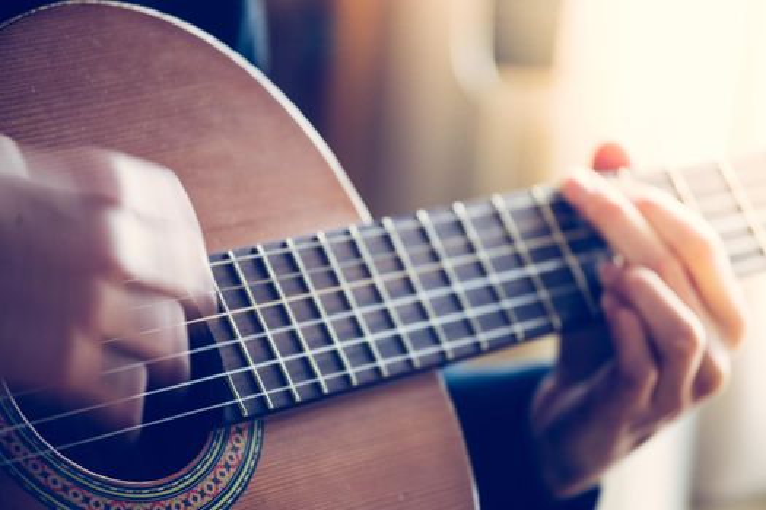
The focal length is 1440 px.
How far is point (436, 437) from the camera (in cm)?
62.5
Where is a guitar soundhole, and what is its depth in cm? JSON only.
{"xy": [142, 443], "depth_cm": 57.1}
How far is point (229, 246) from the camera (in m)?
0.60
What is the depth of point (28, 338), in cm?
52.4
